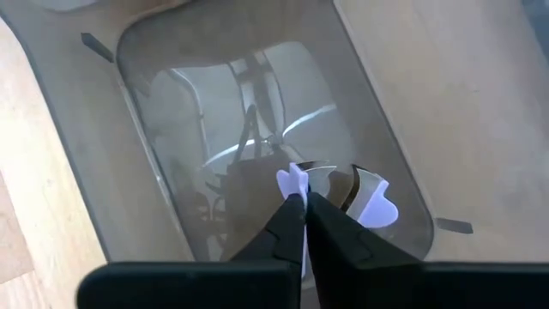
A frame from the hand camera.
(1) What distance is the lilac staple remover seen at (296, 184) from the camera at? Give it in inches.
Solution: Depth: 4.4 inches.
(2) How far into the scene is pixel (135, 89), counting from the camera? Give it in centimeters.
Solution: Pixel (135, 89) sits about 14.6 centimeters away.
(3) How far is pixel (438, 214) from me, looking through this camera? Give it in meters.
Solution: It's about 0.153 meters away.
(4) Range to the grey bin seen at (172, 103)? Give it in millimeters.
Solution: Approximately 148 millimeters.
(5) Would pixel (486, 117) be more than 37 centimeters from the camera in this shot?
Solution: no
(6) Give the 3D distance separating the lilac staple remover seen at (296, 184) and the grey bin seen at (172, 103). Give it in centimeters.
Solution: Best guess: 8.3 centimeters.
